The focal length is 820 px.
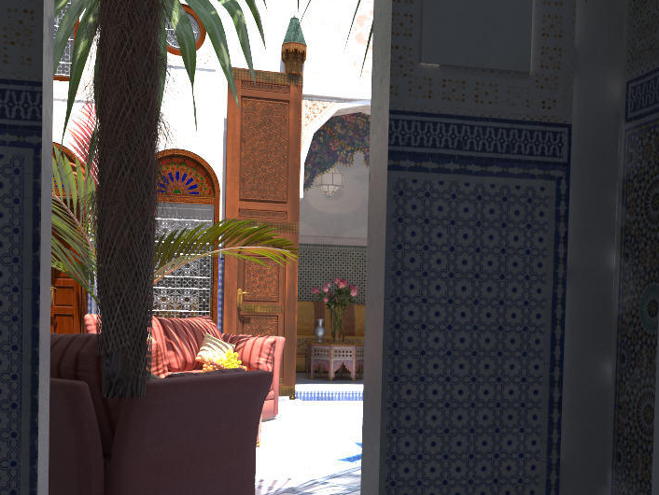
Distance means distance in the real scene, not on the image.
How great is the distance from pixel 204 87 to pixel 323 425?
2789 millimetres

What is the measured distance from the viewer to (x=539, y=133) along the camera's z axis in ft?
6.15

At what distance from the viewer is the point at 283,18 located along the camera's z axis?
6530 mm

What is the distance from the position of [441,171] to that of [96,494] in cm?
127

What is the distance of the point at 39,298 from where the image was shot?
1634 mm

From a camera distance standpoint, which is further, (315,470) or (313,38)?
(313,38)

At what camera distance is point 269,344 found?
5.32 metres

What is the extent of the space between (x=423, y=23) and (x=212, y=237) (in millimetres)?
3833

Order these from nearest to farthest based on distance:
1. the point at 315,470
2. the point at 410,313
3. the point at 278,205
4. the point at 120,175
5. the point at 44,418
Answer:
1. the point at 44,418
2. the point at 410,313
3. the point at 120,175
4. the point at 315,470
5. the point at 278,205

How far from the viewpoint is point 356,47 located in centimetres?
663

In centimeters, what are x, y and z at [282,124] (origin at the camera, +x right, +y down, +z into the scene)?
(-36, -93, 640)

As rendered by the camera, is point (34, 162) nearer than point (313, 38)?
Yes

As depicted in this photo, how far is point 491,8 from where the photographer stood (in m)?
1.86

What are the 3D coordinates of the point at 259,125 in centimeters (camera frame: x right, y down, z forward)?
(-53, -92, 635)

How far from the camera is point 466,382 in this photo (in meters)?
1.80

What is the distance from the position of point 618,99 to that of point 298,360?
632cm

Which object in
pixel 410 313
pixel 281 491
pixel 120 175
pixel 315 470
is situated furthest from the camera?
pixel 315 470

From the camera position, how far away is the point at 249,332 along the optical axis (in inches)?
246

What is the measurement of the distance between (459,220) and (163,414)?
1.03 m

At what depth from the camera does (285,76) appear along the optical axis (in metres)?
6.42

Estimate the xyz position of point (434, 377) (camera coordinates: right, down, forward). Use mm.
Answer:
(233, 288, 1790)

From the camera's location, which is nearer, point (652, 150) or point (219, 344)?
point (652, 150)

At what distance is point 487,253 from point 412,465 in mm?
501
